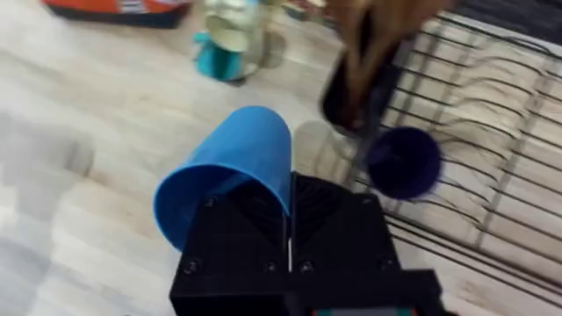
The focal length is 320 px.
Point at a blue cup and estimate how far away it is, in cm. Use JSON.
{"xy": [405, 153], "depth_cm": 41.1}
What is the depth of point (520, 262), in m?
0.420
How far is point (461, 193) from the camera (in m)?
0.433
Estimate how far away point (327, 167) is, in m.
0.457
